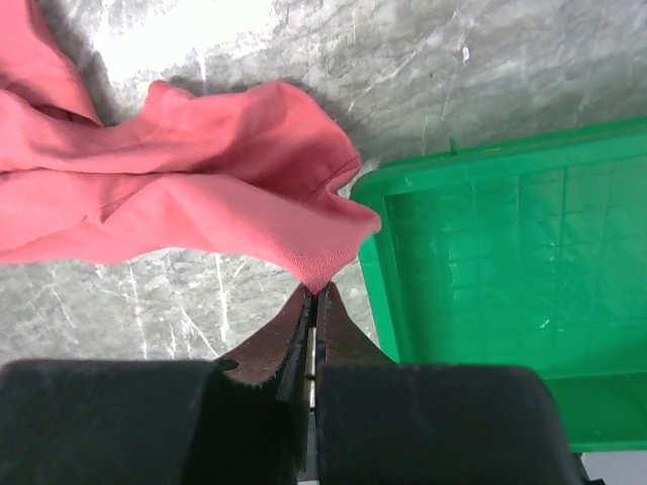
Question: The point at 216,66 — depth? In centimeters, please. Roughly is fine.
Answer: 24 cm

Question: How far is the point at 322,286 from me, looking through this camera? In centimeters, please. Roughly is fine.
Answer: 13 cm

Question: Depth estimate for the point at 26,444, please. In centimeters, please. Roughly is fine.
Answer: 3 cm

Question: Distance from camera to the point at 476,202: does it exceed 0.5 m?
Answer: No

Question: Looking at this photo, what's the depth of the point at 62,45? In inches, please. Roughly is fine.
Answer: 10 in

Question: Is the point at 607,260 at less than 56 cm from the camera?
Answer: Yes

